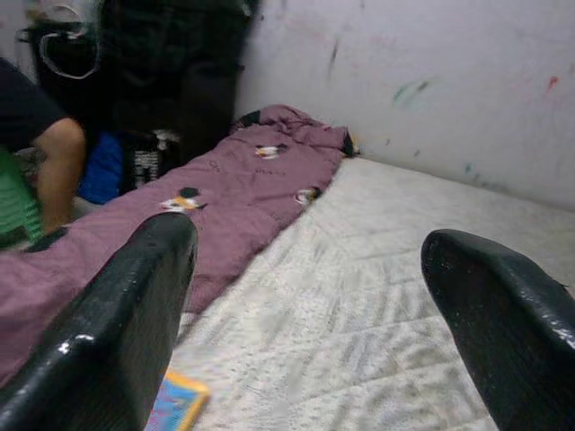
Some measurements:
**Question:** Quick one: pixel (250,195) or pixel (181,221), which is farther out from the camera? Use a full sentence.
**Answer:** Of the pair pixel (181,221) and pixel (250,195), the one farther out is pixel (250,195).

**Question:** How much further from the lens than pixel (473,365) is pixel (79,136)? Use a full sentence.
**Answer:** Measured from the camera, pixel (79,136) sits behind pixel (473,365) by 0.998m.

**Question:** Which object, pixel (425,397) or pixel (417,216), has more distance to the camera? Use a full sentence.
**Answer:** Between pixel (425,397) and pixel (417,216), the object deeper in the scene is pixel (417,216).

**Question:** What's the depth to pixel (218,189)? Use a full sentence.
**Answer:** Pixel (218,189) has a depth from the camera of 0.969m.

**Question:** I'm wondering how far pixel (425,397) is from pixel (417,216). Use a full sentence.
**Answer:** The real-world distance between pixel (417,216) and pixel (425,397) is approximately 0.587m.

**Question:** Estimate the distance that separates pixel (218,189) and pixel (250,195). Use a full sentence.
**Answer:** Measured in 3D, the distance from pixel (218,189) to pixel (250,195) is 0.092m.

**Question:** Could you tell me how far apart pixel (79,136) and pixel (473,365) really are? Use a full sentence.
**Answer:** Between pixel (79,136) and pixel (473,365), the distance is 1.227m.

